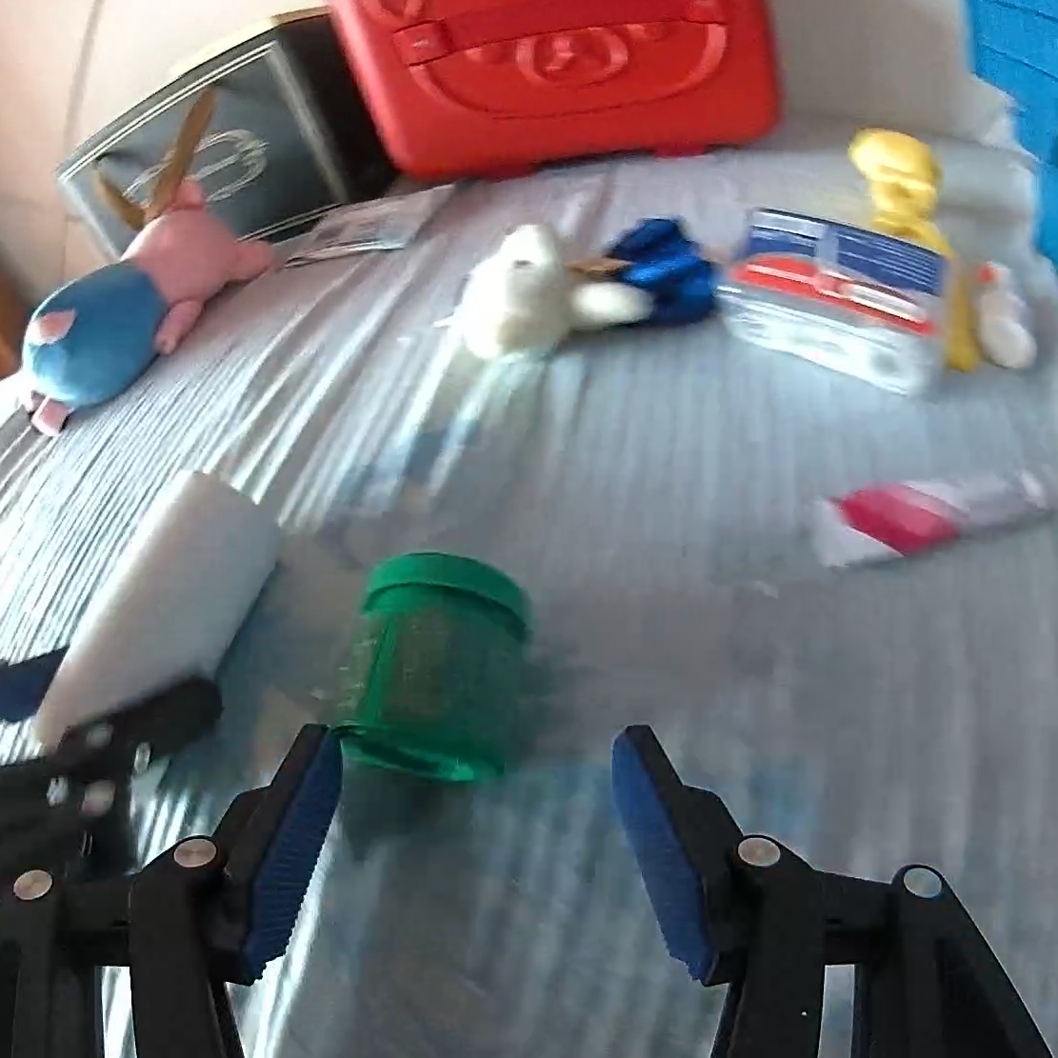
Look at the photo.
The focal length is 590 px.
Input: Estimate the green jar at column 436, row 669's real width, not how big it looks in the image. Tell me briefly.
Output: Looks like 38 mm.
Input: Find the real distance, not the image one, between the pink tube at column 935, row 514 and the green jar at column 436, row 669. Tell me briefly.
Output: Best guess: 143 mm.
